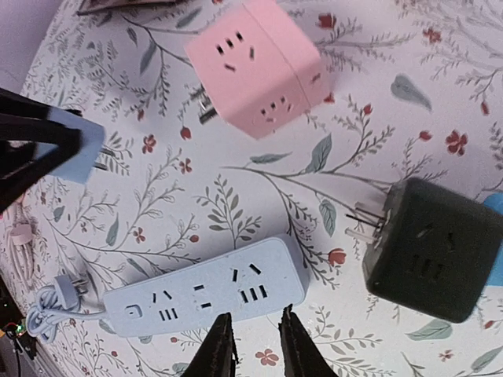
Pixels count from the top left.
- the pink plug at pixel (261,71) lateral offset from the gripper axis: Right by 0.003 m.
- the pink plug at pixel (261,71) approach depth from the fingertips: 0.072 m.
